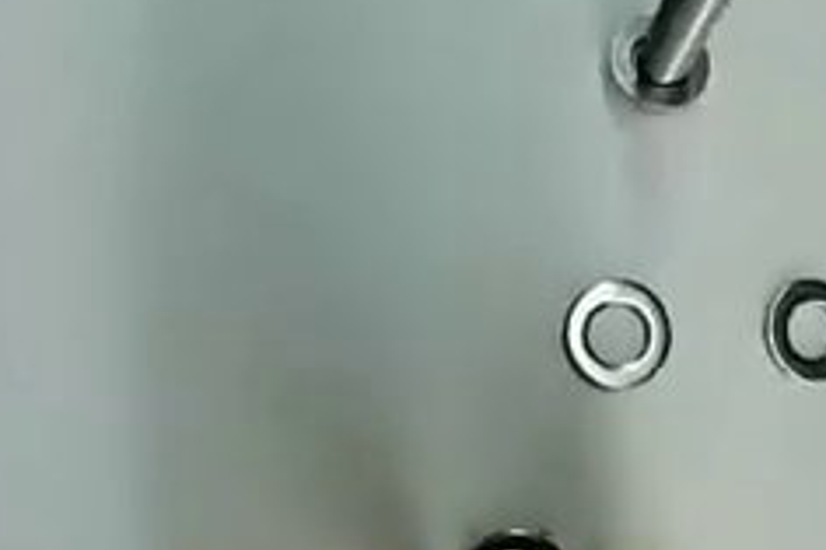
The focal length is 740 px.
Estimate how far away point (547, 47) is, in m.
0.143
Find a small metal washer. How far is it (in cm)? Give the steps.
Pixel: (617, 292)
Edges: (617, 282), (617, 390)
Span in pixels = 390 - 282 = 108 px
True span ~ 2.0 cm
Distance = focal length * true span / span in pixels = 740 * 2.0 / 108 = 13.7 cm
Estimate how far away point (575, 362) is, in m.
0.132
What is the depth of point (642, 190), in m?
0.138
